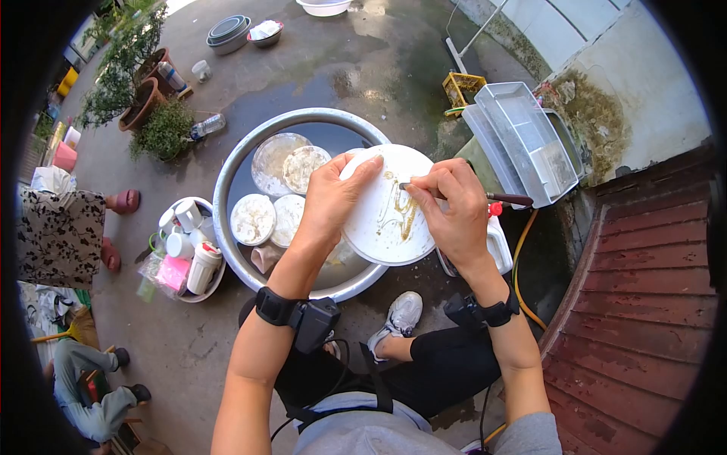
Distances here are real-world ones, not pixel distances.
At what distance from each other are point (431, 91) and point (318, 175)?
3.199 ft

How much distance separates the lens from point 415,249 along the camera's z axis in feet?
0.917

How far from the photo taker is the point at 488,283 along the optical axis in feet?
0.813

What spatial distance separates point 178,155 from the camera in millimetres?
696

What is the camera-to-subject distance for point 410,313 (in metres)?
0.667

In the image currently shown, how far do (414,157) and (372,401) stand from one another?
43.8 centimetres

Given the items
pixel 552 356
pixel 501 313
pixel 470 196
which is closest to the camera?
pixel 470 196

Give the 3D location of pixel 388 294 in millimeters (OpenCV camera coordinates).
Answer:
(59, 189, 723)

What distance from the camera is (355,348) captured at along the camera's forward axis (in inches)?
27.75

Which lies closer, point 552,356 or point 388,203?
point 388,203

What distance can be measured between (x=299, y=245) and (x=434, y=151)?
713 mm

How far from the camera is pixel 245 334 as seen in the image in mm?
225

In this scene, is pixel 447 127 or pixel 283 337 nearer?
pixel 283 337

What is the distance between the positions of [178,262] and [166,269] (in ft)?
0.161

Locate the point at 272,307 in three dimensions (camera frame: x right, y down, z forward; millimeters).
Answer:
(-103, 78, 224)

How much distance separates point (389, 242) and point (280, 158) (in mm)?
505

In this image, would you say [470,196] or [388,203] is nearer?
[470,196]

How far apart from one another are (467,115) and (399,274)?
509 mm

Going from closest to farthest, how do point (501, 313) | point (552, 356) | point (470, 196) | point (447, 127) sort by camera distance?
1. point (470, 196)
2. point (501, 313)
3. point (552, 356)
4. point (447, 127)

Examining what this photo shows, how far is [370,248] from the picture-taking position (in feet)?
0.889

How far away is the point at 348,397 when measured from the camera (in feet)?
1.243

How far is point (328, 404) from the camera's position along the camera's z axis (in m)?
0.365

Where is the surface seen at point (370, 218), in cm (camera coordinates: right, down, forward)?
(0.1, -1.8, 26.8)
